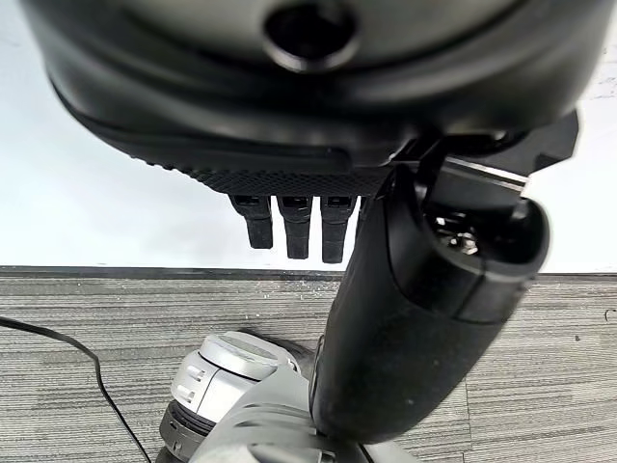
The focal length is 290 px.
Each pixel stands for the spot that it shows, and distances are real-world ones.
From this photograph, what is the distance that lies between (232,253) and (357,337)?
501mm

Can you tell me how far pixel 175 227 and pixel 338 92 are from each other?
18.57 inches

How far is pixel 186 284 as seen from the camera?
561mm

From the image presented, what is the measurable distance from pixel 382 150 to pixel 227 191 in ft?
0.184

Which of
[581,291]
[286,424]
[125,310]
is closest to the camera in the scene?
[286,424]

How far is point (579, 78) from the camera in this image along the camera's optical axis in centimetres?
4.7

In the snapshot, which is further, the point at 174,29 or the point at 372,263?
the point at 372,263

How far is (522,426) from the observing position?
62.1cm

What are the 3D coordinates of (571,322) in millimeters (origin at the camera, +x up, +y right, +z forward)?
(-185, 578, 679)

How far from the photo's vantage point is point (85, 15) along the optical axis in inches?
1.53

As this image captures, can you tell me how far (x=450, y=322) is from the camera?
6.1 centimetres

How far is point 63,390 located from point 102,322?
0.407 feet

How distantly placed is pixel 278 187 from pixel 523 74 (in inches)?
2.48

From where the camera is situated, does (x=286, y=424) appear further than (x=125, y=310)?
No

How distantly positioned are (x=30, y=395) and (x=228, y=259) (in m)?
0.397

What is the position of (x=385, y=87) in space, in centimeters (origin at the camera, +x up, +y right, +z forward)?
(2.5, 1.0, 4.7)

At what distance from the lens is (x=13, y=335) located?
0.500 m

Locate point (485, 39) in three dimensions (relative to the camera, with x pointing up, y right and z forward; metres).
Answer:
(0.028, 0.023, 0.040)

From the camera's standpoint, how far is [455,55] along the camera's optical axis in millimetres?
42

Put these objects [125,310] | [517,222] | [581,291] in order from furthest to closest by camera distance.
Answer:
[581,291] → [125,310] → [517,222]

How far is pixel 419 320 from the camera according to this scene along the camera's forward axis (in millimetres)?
63

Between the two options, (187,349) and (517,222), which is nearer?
(517,222)

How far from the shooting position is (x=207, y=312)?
22.00 inches
